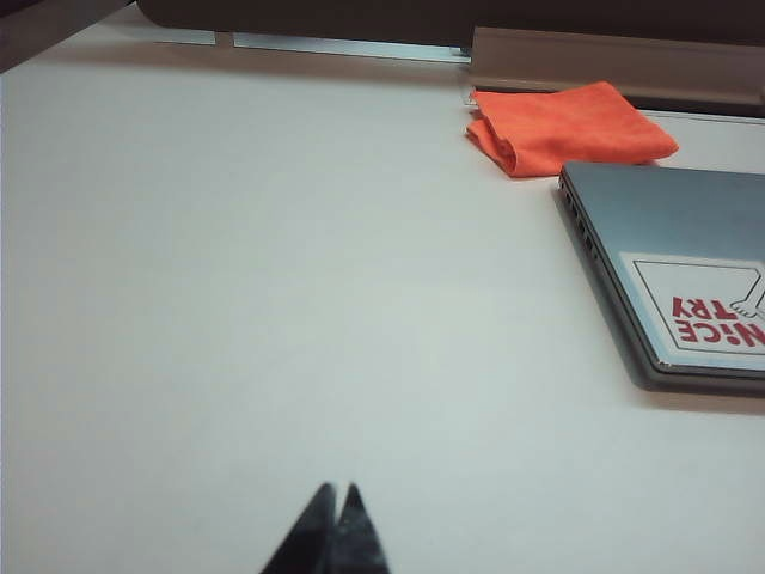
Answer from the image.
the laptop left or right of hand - right
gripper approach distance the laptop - 229 millimetres
